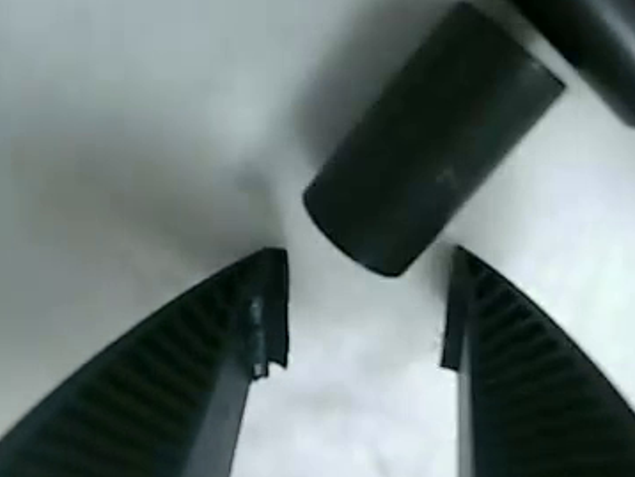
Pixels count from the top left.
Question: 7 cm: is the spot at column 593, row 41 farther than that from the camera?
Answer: yes

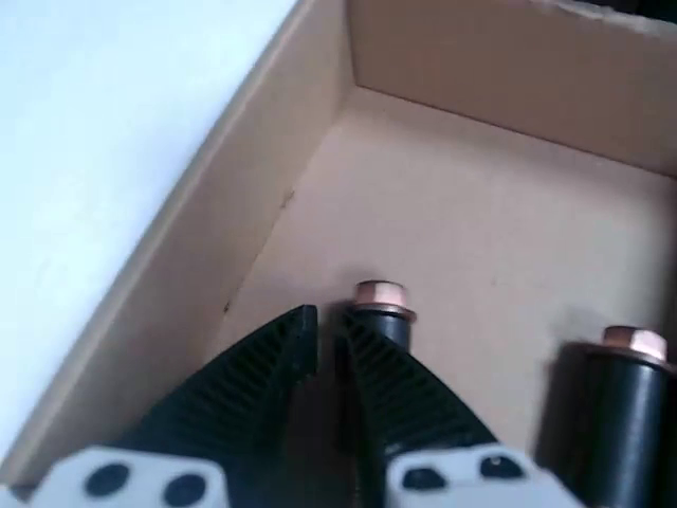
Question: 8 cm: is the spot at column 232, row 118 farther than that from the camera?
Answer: yes

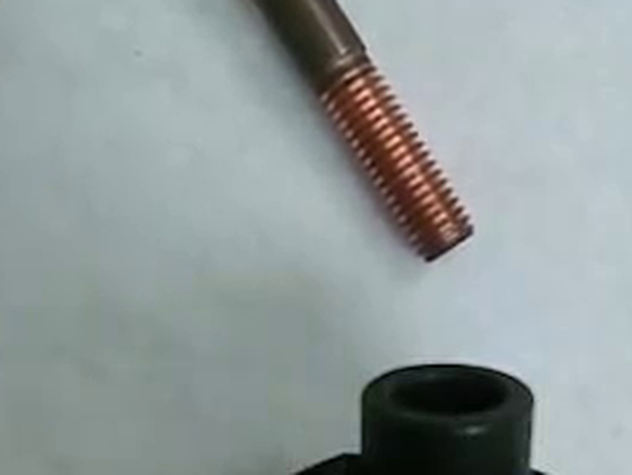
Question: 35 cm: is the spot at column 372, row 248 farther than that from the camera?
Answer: no

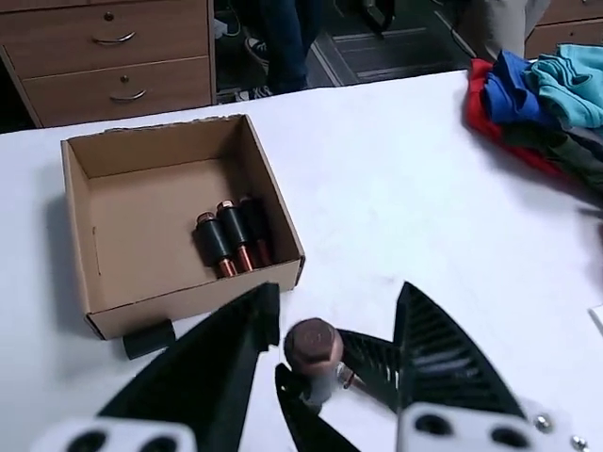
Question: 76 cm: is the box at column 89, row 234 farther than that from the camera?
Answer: no

